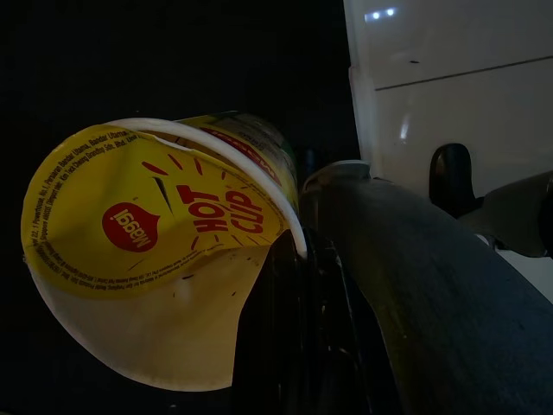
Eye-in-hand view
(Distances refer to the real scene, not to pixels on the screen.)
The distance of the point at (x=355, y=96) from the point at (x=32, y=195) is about 54.6 cm.
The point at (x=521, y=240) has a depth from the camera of 39.7 cm.
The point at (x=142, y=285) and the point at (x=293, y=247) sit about 8.1 cm from each other.
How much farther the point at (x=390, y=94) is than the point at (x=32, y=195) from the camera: 49.0 cm.
